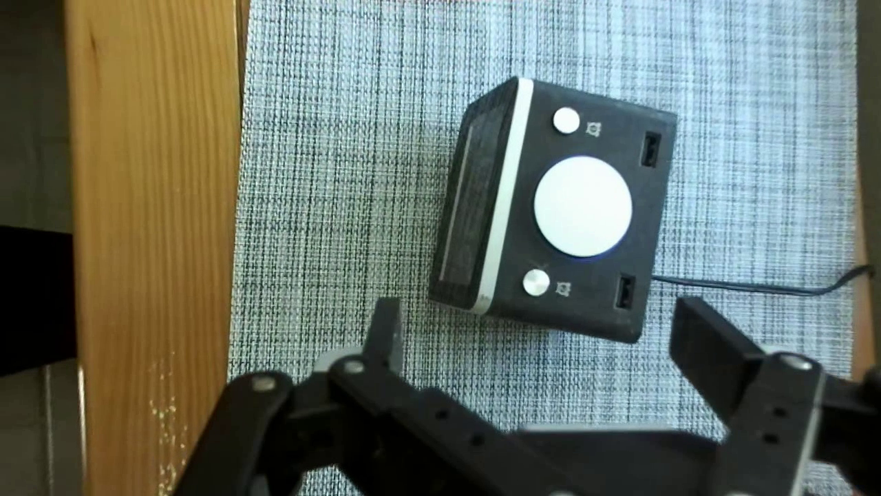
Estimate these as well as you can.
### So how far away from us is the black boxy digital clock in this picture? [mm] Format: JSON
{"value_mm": 200}

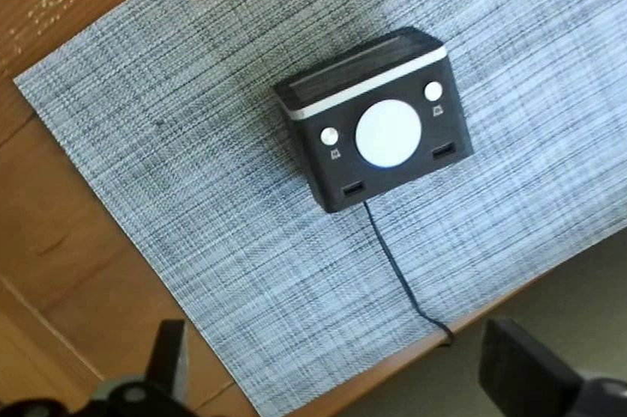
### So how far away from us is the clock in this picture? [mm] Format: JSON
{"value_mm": 330}

